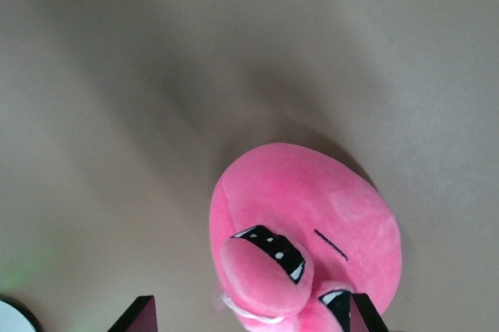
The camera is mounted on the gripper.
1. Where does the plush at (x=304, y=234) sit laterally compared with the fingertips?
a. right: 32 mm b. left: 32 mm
a. right: 32 mm
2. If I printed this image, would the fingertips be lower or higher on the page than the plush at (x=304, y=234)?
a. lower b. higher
a. lower
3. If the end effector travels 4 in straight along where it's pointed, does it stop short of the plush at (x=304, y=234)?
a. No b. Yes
a. No
